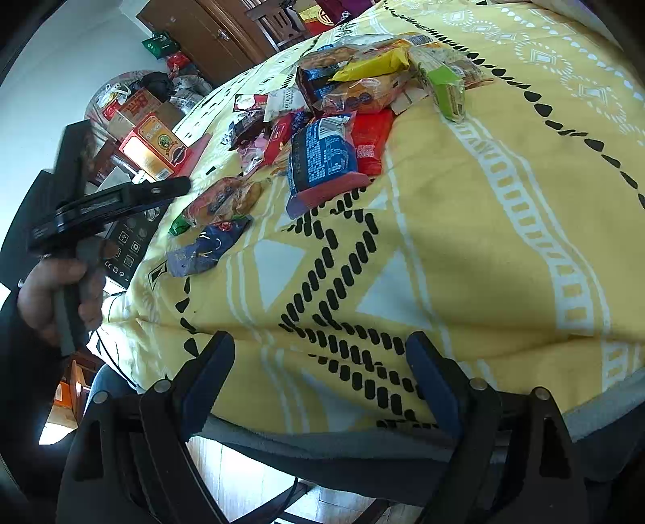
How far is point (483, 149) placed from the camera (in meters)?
0.119

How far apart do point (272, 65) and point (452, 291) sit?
3.057 ft

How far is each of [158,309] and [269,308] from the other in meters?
0.160

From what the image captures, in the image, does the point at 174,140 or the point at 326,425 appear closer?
the point at 326,425

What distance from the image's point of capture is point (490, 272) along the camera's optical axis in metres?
0.087

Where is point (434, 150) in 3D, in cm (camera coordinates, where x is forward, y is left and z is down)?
(14.4, -7.8, -8.1)

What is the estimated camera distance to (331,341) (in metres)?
0.127

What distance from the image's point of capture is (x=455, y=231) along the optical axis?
0.102 m

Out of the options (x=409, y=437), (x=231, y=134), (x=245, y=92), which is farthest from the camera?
(x=245, y=92)

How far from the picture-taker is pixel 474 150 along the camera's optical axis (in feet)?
0.401

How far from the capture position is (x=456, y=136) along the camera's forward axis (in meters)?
0.140

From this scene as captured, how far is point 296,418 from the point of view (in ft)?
0.376

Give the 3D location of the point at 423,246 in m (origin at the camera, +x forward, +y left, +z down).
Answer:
(0.105, -0.046, -0.010)

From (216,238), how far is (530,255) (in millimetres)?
203

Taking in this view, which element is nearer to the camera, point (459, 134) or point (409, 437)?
point (409, 437)

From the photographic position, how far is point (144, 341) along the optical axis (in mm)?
221

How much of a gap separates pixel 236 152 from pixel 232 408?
336 millimetres

